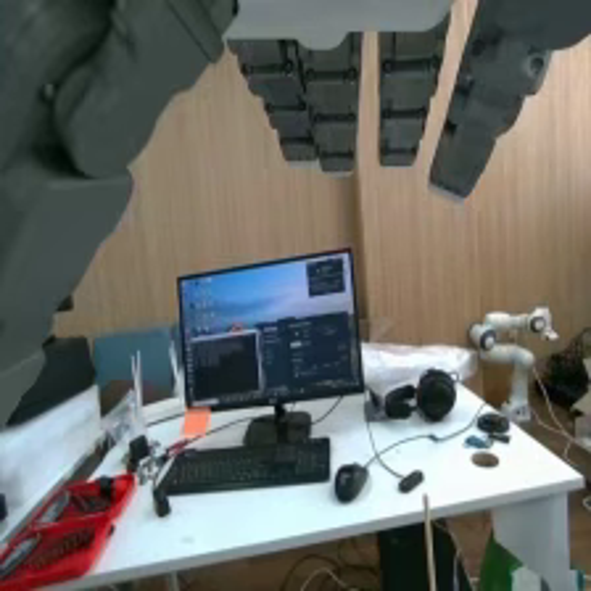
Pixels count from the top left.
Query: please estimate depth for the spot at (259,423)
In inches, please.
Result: 45.6
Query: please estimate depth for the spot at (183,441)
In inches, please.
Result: 45.0
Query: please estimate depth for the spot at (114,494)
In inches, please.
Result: 35.7
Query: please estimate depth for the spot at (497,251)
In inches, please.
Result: 104.4
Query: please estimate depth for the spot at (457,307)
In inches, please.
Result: 104.1
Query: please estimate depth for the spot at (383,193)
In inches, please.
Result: 99.9
